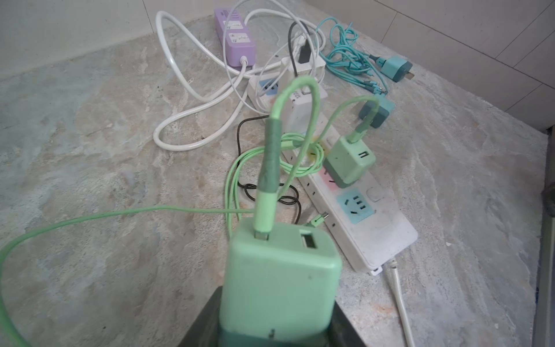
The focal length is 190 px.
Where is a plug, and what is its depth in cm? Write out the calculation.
Location: (349, 159)
Edges: (331, 176), (364, 143)
Apparent size = sqrt((364 - 331)^2 + (176 - 143)^2) = 47 px
Physical size ≈ 5.0 cm
Depth = focal length * physical size / apparent size = 190 * 5.0 / 47 = 20.2 cm
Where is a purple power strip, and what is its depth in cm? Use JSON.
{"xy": [240, 44], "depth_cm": 34.5}
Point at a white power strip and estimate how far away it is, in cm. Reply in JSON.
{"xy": [373, 236], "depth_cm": 21.0}
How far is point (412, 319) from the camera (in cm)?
20.4
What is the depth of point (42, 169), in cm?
23.1
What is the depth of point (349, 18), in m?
0.569
